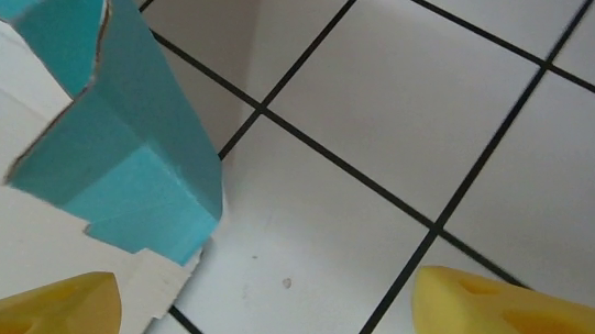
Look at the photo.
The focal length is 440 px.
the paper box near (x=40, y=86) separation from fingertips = 209 mm.
